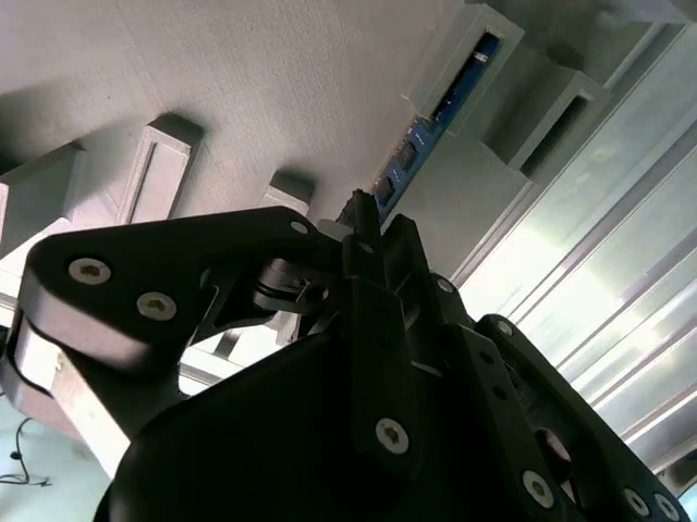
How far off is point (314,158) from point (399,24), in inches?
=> 2.2in
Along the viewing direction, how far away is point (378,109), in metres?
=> 0.158m
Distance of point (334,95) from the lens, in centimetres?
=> 15.5cm
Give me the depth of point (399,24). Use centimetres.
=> 14.3cm
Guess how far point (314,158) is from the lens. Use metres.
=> 0.167m
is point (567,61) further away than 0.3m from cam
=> nope
